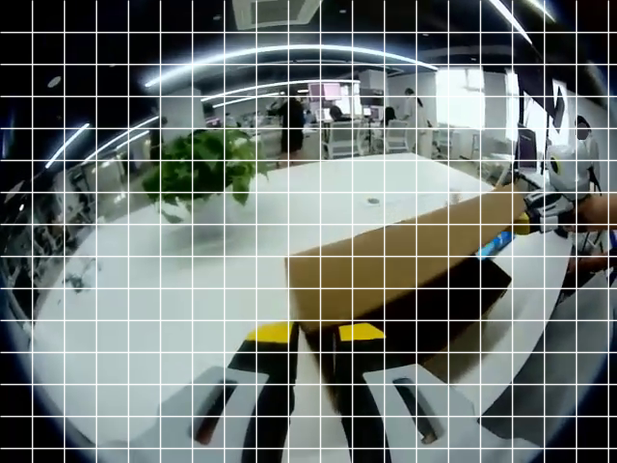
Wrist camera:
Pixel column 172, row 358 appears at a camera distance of 0.2 m.
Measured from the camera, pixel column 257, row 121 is 4.9 m away.
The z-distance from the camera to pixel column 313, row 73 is 4.8 m.
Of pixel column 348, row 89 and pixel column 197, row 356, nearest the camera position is pixel column 197, row 356.
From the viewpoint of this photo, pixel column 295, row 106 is 2.4 m away.
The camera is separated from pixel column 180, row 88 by 3.4 m.
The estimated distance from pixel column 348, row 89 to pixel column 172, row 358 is 6.5 m.
